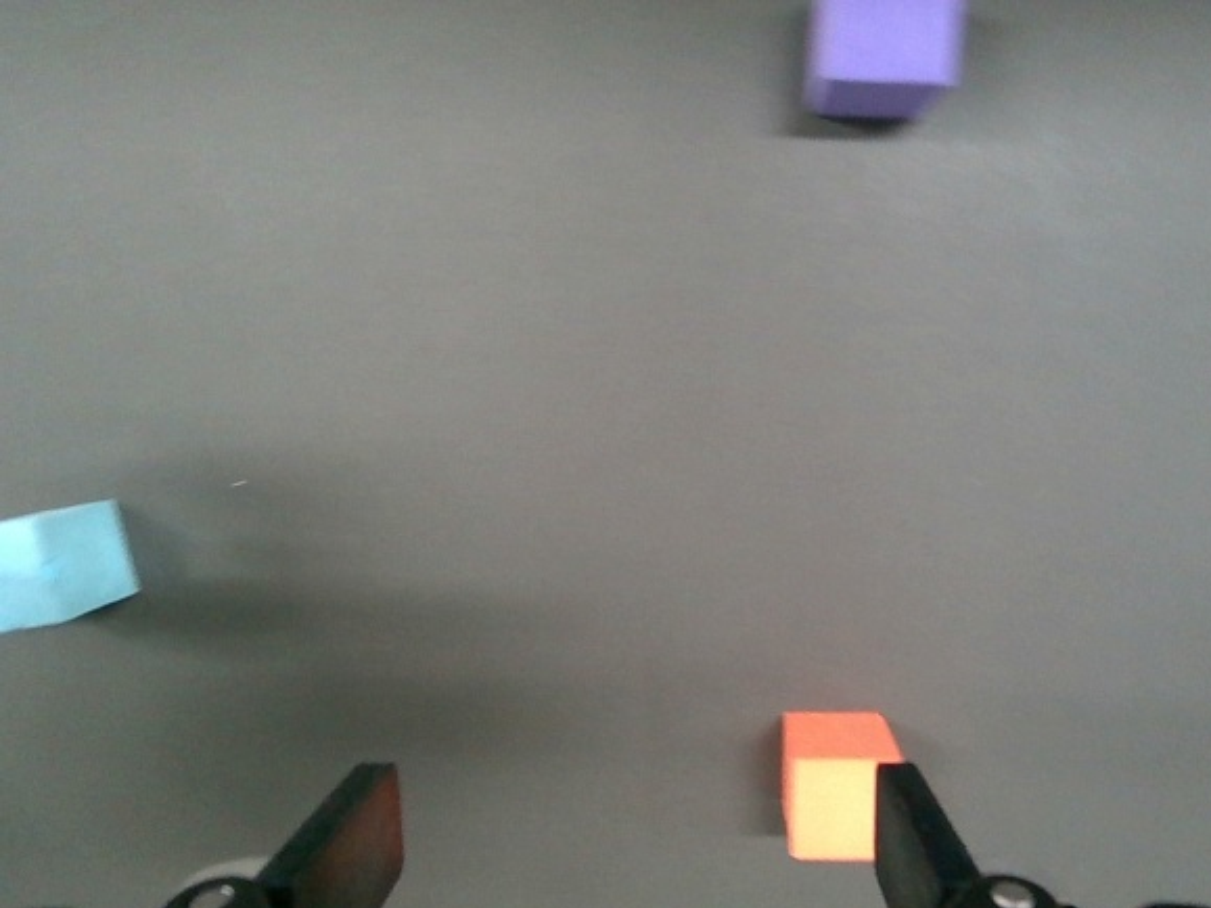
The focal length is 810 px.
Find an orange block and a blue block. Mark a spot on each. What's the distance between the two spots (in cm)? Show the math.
Orange block: at (837, 787), depth ≈ 45.6 cm
Blue block: at (65, 568), depth ≈ 46.8 cm
Gap in the image plane ≈ 46.4 cm
Depth gap = 46.8 − 45.6 = 1.2 cm
Straight-line distance = √(gap in the image plane² + depth gap²) = √(46.4² + 1.2²) = 46.4 cm
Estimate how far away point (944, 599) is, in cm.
49.3
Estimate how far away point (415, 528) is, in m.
0.50
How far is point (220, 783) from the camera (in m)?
0.54
